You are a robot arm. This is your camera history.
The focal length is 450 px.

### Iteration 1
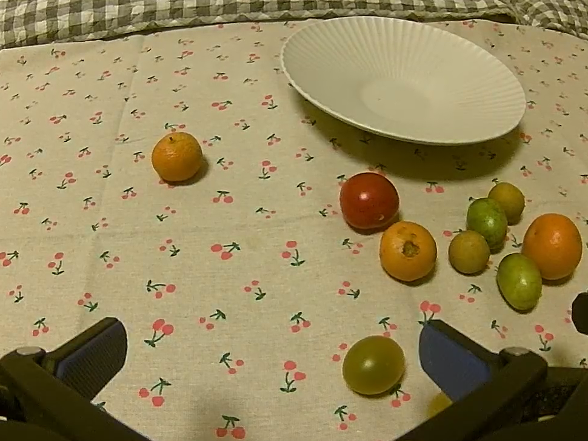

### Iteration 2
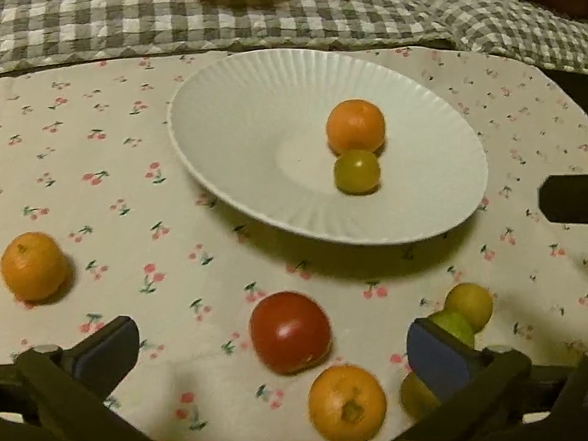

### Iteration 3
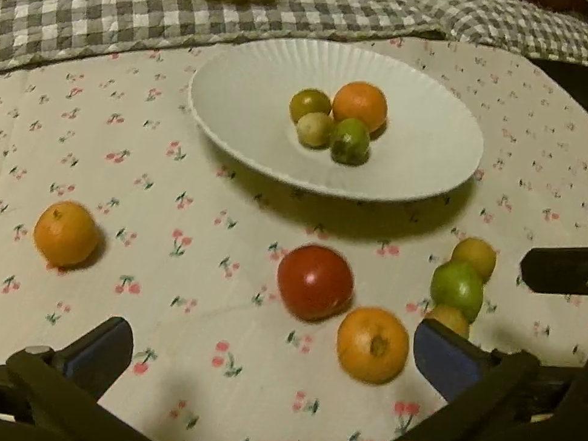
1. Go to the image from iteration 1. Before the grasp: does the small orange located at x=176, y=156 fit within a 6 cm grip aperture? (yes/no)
yes
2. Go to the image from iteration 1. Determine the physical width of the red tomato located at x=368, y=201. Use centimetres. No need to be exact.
4
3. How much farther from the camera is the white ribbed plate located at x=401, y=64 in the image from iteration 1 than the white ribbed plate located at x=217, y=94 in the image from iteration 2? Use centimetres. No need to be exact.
10
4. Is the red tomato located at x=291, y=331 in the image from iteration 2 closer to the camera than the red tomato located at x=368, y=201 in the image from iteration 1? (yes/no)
yes
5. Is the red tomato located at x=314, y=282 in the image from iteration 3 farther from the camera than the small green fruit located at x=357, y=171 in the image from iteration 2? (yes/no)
no
